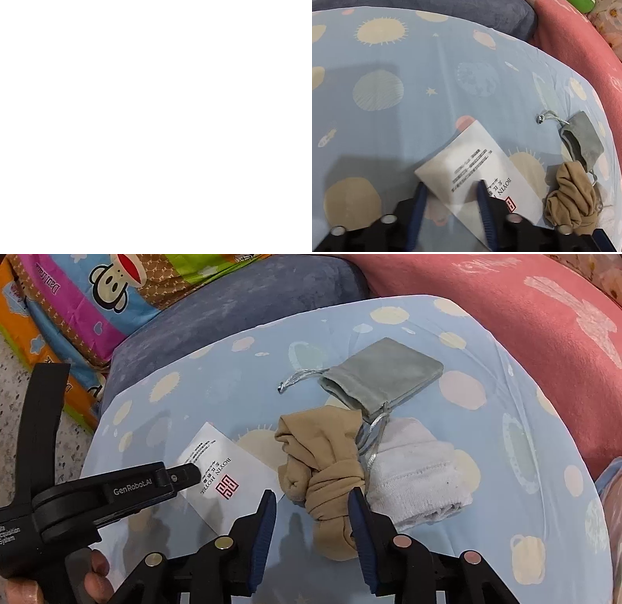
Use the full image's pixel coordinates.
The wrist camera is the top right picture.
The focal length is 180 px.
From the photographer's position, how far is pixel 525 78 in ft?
0.719

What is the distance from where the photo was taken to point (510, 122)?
17.5cm

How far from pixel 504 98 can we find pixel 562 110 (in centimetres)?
10.3

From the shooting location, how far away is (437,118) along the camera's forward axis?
0.148 meters

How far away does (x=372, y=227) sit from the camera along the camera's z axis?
6.1cm

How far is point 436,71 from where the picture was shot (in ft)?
0.562

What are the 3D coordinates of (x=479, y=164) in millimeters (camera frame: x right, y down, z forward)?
(11, 31, 143)

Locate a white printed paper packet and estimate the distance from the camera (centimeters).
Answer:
(478,166), 14.2 centimeters

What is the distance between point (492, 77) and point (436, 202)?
0.145 meters

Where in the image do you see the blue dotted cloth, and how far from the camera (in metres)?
(382, 126), 0.129 metres

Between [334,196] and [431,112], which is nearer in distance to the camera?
[334,196]

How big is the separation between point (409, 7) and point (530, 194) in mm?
366

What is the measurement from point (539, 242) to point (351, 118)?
0.153 metres

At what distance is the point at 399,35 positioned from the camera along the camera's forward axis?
180 mm

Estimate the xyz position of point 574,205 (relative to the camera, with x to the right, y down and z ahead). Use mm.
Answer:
(104, 71, 130)

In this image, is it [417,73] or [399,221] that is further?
[417,73]

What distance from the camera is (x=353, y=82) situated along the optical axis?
0.136 metres

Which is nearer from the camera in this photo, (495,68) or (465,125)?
(465,125)

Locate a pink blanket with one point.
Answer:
(601,75)

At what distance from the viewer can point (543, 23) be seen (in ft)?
1.514
